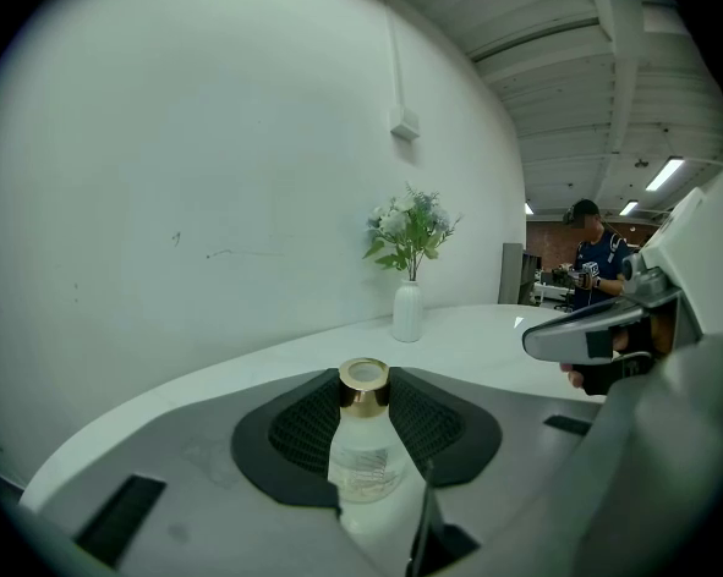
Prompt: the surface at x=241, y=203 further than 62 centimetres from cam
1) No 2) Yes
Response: 1

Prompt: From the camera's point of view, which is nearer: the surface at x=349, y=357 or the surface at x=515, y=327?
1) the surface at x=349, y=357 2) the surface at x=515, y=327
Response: 1

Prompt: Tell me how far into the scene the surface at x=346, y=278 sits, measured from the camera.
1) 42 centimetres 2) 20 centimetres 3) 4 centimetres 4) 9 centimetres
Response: 1

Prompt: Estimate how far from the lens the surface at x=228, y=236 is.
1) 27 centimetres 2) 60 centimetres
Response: 1

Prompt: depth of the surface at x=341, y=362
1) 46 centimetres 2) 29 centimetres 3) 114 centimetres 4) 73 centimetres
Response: 2

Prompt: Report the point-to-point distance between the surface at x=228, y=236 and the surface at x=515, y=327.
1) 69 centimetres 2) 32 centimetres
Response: 1

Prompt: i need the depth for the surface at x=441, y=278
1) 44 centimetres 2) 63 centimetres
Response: 2

